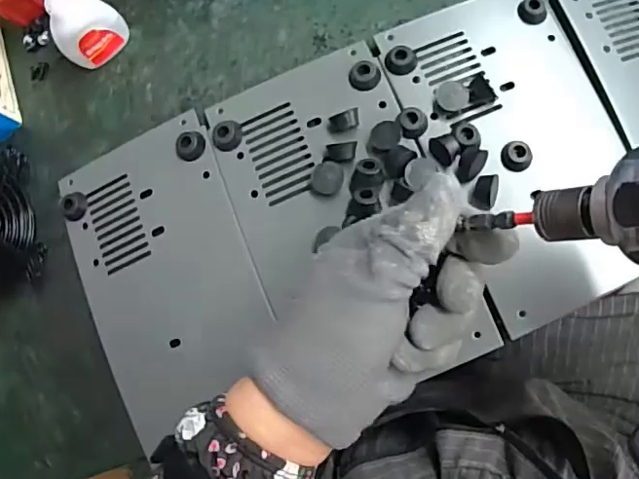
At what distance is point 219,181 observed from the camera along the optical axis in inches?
14.32

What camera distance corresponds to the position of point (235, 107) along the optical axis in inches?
14.55

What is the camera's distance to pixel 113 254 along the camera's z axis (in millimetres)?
372

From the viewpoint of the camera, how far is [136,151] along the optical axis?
0.378m

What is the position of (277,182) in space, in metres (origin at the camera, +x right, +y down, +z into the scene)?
(-0.025, -0.034, 0.357)

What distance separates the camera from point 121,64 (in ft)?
1.314

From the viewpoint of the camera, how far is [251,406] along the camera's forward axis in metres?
0.252

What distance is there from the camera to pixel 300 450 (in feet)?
0.855

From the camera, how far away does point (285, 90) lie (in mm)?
365

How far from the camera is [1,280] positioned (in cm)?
39.3

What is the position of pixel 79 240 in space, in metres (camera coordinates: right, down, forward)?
(-0.161, -0.001, 0.377)

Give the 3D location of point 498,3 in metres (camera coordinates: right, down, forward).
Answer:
(0.110, -0.152, 0.350)
